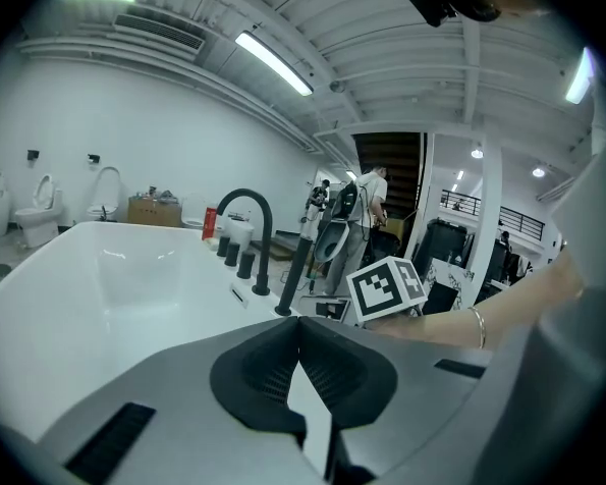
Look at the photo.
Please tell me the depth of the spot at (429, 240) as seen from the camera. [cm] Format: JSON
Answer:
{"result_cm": 224}
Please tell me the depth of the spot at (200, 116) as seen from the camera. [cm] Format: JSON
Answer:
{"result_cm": 203}
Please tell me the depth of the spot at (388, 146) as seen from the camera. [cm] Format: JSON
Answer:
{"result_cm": 293}
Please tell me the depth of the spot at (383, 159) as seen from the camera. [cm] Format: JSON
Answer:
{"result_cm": 326}
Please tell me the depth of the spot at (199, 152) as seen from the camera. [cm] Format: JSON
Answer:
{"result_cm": 229}
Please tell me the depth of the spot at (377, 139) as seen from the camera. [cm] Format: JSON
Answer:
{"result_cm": 290}
